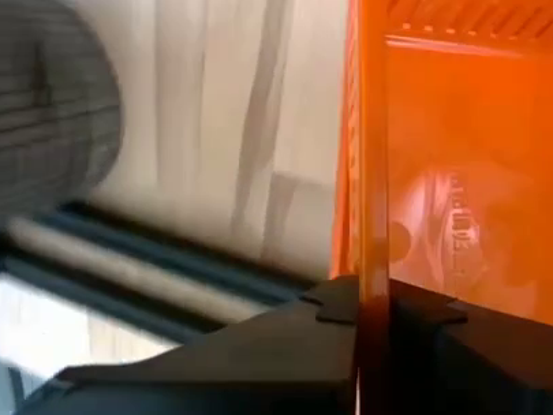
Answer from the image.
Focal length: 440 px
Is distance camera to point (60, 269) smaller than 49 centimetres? Yes.
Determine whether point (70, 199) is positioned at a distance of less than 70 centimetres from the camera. Yes.
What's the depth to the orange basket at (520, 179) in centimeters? 18.4 centimetres.
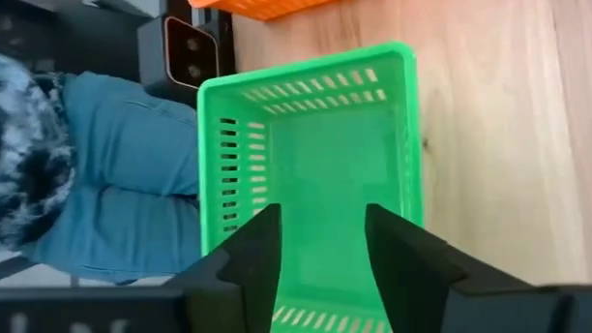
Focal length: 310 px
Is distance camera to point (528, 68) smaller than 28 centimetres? Yes.
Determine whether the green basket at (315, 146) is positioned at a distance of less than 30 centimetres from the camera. Yes.
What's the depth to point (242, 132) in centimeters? 20.2 centimetres.
